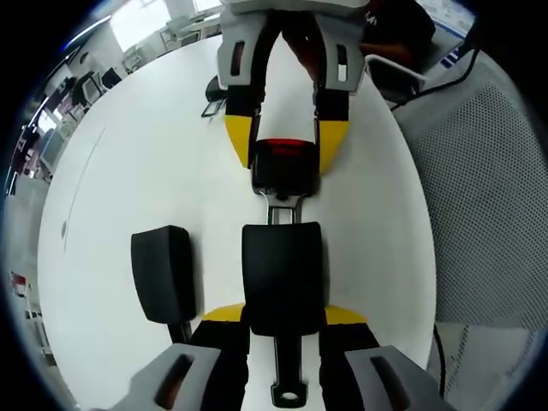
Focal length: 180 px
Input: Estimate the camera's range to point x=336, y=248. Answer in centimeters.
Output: 13.3 cm
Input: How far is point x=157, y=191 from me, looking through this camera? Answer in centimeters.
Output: 15.3 cm
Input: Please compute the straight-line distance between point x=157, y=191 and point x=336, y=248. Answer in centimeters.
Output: 17.8 cm
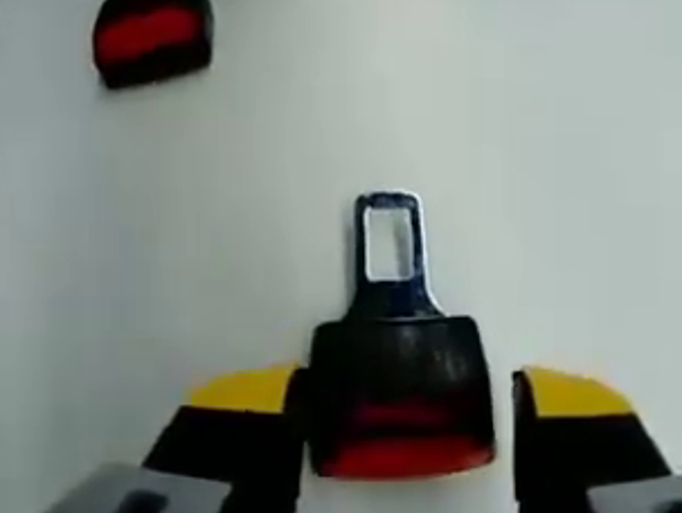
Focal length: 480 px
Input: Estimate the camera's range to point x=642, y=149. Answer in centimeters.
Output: 16.3 cm
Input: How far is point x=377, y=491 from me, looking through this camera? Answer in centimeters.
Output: 13.5 cm
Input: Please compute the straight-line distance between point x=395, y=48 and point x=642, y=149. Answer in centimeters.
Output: 11.3 cm
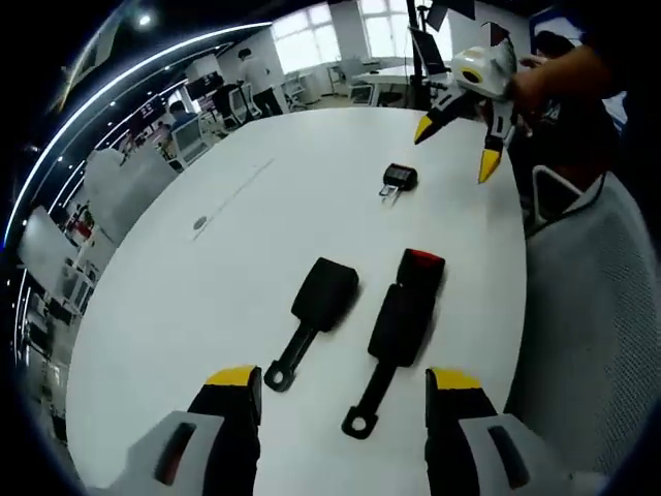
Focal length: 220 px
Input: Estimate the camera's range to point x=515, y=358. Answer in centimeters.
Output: 17.0 cm
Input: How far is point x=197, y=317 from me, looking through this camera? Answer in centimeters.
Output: 27.8 cm
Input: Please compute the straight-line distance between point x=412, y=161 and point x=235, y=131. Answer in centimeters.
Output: 94.7 cm
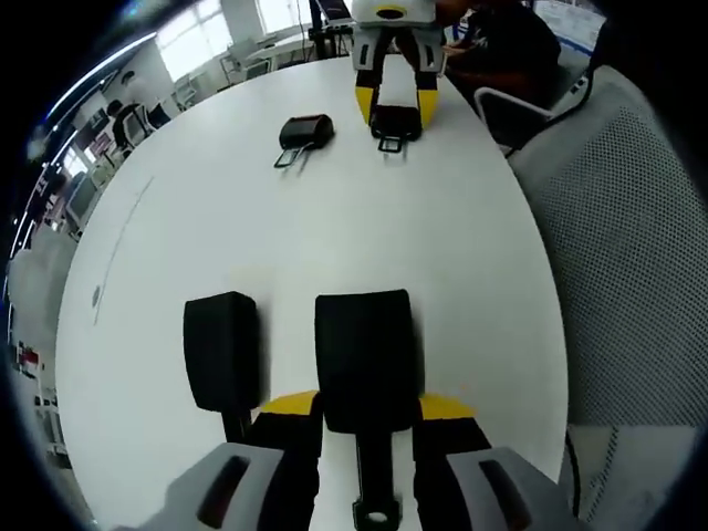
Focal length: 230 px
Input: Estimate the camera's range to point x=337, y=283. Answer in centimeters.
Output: 15.2 cm
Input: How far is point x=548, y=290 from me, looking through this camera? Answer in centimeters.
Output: 13.7 cm
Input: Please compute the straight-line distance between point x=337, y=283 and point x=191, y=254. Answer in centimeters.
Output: 14.7 cm
